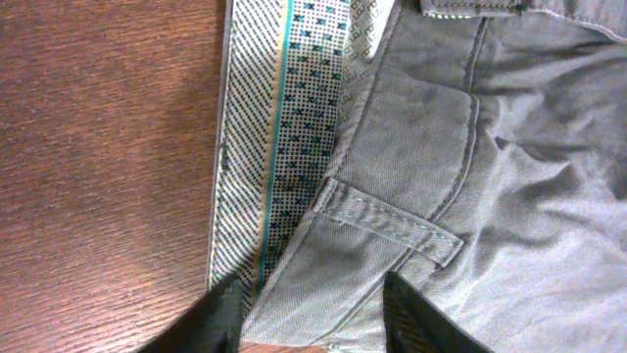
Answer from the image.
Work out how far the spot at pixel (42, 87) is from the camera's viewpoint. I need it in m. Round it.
0.11
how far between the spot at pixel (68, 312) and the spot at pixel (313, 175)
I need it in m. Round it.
0.11
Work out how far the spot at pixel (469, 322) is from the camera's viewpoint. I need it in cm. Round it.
15
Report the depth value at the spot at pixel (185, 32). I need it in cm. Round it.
11
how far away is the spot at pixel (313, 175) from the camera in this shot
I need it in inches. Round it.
5
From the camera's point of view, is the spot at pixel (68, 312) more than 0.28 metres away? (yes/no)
No
